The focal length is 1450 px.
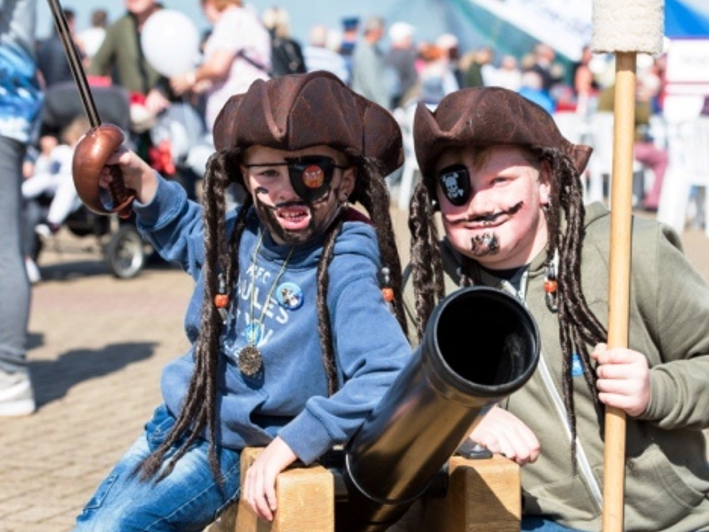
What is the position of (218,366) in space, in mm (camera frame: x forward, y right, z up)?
(2891, -270, -199)

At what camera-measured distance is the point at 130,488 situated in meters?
2.82

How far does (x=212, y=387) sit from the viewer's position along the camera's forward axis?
2843 millimetres

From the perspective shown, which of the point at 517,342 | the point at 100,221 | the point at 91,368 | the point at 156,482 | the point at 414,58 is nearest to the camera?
the point at 517,342

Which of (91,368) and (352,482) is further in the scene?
(91,368)

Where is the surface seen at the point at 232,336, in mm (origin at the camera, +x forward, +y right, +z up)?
(2923, -246, -141)

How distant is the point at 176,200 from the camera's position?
3.09 m

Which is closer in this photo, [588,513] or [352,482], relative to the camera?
[352,482]

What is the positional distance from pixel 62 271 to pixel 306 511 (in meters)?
9.25

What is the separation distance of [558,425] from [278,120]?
82 centimetres

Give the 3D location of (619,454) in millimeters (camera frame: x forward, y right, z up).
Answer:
(2566, 468, -333)

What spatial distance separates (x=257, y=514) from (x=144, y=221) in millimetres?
820

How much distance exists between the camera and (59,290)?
33.7ft

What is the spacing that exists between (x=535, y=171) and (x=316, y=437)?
76cm

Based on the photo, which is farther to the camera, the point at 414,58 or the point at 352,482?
the point at 414,58

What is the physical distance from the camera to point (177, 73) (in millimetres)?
10595

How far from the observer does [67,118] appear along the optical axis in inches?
421

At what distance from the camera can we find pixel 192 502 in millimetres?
2816

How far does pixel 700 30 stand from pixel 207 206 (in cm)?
2523

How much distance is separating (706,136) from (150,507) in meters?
12.6

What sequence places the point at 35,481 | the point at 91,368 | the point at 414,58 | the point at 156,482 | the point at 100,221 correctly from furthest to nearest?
the point at 414,58, the point at 100,221, the point at 91,368, the point at 35,481, the point at 156,482

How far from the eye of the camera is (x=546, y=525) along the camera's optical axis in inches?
115

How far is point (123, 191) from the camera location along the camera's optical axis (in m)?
2.97
